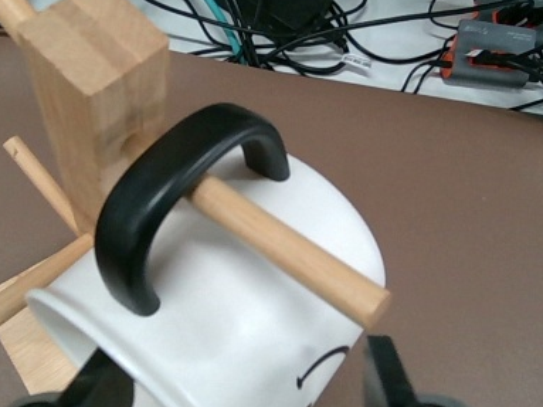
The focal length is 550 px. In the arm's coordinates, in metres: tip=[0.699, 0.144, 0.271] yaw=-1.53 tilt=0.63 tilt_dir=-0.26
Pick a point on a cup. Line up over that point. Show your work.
Cup: pixel (238, 348)
Where the gripper would land: (247, 376)
Error right in the image ≈ -0.006 m
Error up in the image ≈ 0.003 m
Image right, in the arm's axes = (cos(yaw), sin(yaw)) = (cos(-1.53), sin(-1.53)) = (0.041, -0.999)
Image up, in the arm's axes = (-sin(yaw), cos(yaw)) = (0.999, 0.041)
Move = error right × image right + error up × image up = -0.006 × (0.041, -0.999) + 0.003 × (0.999, 0.041) = (0.003, 0.006) m
New position = tip + move = (0.699, 0.144) + (0.003, 0.006) = (0.702, 0.150) m
Length of the move = √(0.003² + 0.006²) = 0.007 m
Lined up to begin with (within 0.02 m)? 0.007 < 0.02, so yes
